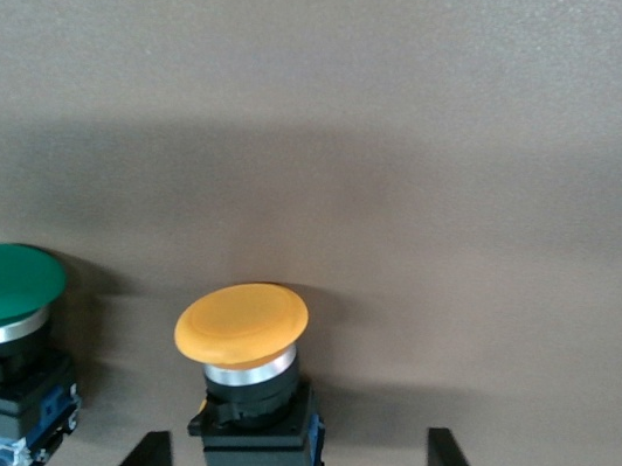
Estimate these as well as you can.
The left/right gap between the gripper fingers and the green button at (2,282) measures 87 mm to the left.
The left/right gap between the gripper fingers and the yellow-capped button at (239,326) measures 15 mm to the left.
